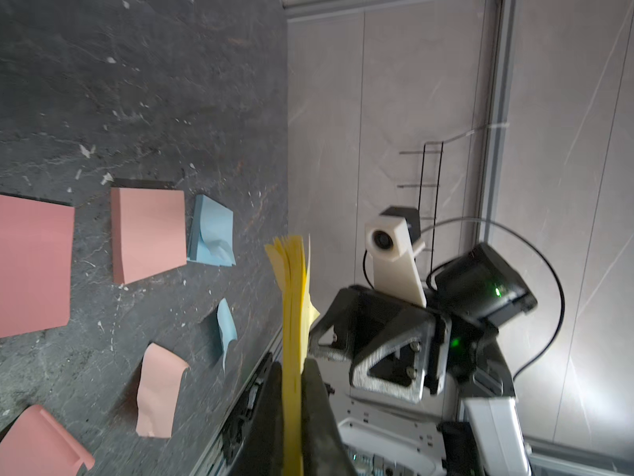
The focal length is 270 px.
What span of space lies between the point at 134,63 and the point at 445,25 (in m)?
0.660

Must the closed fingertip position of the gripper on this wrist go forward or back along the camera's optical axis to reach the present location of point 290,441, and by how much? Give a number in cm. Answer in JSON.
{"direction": "back", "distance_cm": 2.7}

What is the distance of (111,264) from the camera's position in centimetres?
20.9

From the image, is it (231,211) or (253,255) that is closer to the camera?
(231,211)

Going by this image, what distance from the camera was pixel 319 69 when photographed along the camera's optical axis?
2.197ft

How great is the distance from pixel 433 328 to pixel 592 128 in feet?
2.155

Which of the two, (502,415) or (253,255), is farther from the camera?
(253,255)

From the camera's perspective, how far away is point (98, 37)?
7.24 inches

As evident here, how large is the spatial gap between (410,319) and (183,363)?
253 mm

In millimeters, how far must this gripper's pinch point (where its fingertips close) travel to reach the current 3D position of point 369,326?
173

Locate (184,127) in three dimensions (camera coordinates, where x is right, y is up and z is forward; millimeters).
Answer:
(-150, 117, 285)

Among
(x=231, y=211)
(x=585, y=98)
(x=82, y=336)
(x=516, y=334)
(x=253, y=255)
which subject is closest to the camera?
(x=82, y=336)

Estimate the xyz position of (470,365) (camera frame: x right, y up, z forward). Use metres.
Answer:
(0.156, -0.122, 0.294)

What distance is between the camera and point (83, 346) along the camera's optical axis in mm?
191

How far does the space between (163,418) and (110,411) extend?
6.3 centimetres

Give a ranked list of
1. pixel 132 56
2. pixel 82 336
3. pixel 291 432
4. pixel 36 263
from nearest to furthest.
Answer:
pixel 291 432, pixel 36 263, pixel 82 336, pixel 132 56

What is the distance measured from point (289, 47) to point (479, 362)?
733 mm

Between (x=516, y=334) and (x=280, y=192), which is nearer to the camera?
(x=280, y=192)

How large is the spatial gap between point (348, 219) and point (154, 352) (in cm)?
55.8

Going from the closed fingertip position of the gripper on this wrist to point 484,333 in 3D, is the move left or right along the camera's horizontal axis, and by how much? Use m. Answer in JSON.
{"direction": "right", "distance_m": 0.177}

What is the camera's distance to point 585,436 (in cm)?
71.5

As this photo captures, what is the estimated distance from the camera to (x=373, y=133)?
680 mm

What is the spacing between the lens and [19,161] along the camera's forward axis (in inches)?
5.66

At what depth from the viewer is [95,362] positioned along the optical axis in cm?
20.1

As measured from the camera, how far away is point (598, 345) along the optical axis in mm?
669

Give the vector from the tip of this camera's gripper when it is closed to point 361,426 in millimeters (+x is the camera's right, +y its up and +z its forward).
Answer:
(78, -236, 351)

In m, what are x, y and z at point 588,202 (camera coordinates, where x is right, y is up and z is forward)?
(0.573, 0.072, 0.618)
